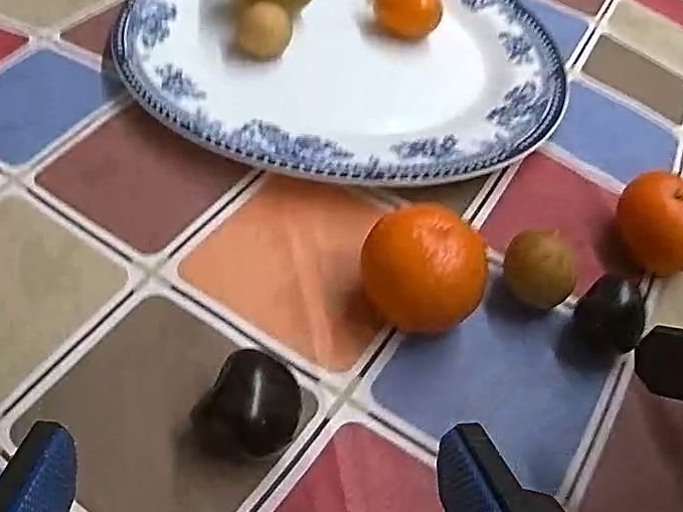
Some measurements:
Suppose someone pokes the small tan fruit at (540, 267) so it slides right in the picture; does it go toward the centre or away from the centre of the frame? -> away from the centre
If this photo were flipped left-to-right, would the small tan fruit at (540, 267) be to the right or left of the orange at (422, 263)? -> left
